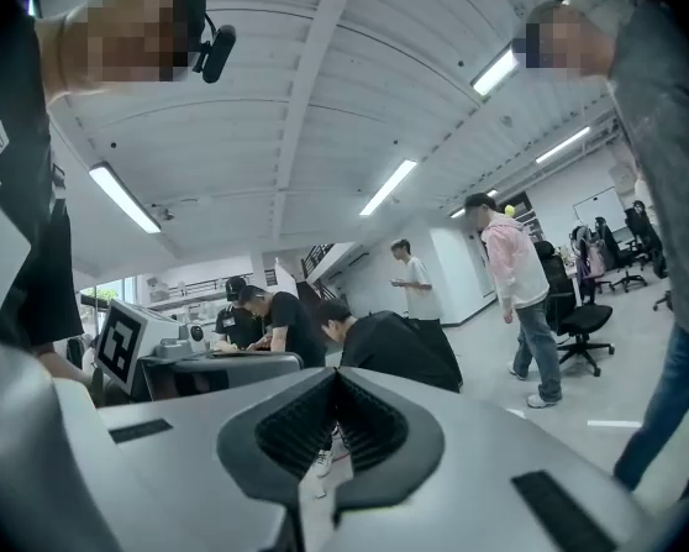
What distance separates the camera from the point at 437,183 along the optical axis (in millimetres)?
3194

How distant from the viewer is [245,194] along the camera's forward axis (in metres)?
2.17

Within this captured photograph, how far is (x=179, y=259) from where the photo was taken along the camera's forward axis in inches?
110.88

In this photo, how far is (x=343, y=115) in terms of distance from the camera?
5.066 ft

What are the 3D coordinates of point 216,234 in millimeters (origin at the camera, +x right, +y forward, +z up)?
(-2217, 2826, 734)

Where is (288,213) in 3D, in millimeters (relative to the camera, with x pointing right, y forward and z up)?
(-944, 2990, 1066)

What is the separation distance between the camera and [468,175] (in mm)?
3113

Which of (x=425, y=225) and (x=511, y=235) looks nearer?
(x=511, y=235)

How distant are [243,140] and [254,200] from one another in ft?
3.36

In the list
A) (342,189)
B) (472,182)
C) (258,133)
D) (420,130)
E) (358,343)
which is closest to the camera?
(358,343)

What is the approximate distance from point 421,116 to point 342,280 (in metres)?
5.04

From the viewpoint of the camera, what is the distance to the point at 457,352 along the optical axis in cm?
249.4

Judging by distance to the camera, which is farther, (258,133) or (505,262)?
(258,133)

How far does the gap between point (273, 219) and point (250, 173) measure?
94.5 cm

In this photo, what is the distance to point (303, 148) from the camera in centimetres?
183.9

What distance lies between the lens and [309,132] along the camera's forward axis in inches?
65.04

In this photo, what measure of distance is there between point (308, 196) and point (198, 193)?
155.1cm

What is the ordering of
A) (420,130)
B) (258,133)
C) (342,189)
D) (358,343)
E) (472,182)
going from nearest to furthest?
(358,343) → (258,133) → (420,130) → (342,189) → (472,182)

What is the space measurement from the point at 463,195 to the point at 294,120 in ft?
13.54

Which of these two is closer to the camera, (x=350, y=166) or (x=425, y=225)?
(x=350, y=166)

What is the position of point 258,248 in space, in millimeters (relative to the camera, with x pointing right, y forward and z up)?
(-1651, 3386, 526)

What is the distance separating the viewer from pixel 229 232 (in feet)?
9.59

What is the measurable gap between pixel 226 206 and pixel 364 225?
9.599 ft
